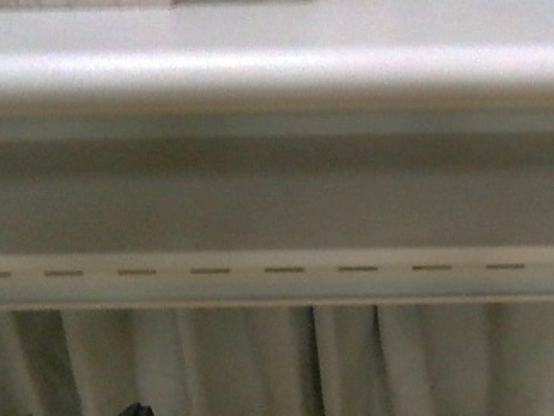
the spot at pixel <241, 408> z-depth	93.3 cm
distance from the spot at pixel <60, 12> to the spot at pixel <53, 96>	10.6 cm
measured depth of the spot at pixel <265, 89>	35.1 cm
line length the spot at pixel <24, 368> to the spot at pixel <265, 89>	71.9 cm
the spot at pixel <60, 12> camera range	44.4 cm
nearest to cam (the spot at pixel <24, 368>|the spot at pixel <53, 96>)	the spot at pixel <53, 96>
